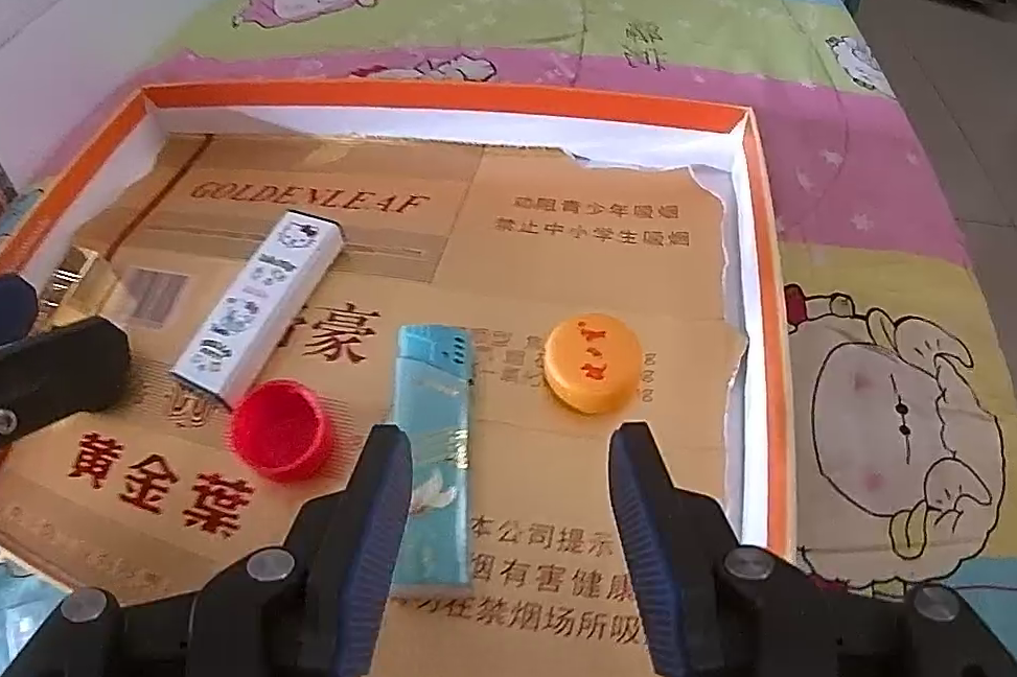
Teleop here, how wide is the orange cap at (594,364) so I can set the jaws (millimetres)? around 30 millimetres
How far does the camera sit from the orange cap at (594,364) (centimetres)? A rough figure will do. around 19 centimetres
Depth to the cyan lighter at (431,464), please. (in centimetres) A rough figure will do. around 17 centimetres
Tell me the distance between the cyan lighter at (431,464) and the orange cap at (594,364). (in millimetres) around 55 millimetres
